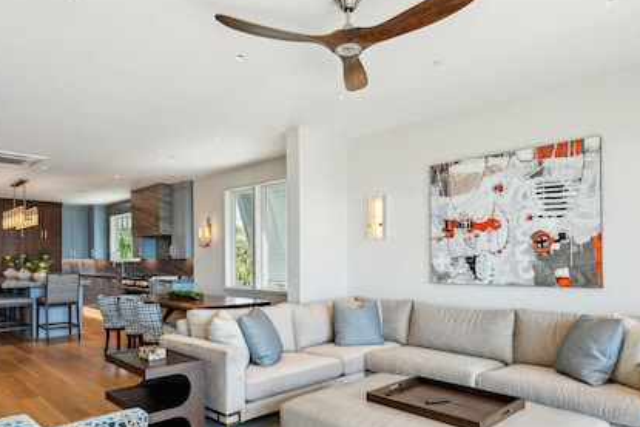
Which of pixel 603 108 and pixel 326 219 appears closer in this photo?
pixel 603 108

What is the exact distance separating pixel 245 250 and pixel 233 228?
484 millimetres

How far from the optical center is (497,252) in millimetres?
4276

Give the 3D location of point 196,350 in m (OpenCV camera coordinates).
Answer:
(-0.91, 1.01, 3.33)

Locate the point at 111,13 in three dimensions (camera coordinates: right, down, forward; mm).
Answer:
(-1201, -1141, 2776)

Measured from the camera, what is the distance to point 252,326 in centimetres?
357

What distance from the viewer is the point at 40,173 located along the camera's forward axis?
293 inches

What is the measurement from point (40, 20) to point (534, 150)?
12.4 ft

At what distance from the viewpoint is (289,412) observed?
8.80 ft

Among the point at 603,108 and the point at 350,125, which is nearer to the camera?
the point at 603,108

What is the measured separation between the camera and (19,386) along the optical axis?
4506 millimetres

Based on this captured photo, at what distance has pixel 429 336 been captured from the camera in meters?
4.23

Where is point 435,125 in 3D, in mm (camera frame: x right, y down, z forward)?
(1177, -881, 4907)

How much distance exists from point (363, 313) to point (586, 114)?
251cm

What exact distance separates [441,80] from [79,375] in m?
4.70

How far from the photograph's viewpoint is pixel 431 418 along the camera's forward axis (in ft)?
7.72

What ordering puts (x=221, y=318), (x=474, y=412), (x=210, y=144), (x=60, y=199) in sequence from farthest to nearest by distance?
1. (x=60, y=199)
2. (x=210, y=144)
3. (x=221, y=318)
4. (x=474, y=412)

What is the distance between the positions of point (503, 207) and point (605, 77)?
1242 millimetres

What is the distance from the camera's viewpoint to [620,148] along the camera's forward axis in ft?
12.1

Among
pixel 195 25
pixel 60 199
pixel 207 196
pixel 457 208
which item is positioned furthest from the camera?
pixel 60 199

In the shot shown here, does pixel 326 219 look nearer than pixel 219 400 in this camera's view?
No

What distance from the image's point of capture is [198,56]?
3.36m

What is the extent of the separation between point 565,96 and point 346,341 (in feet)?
9.23
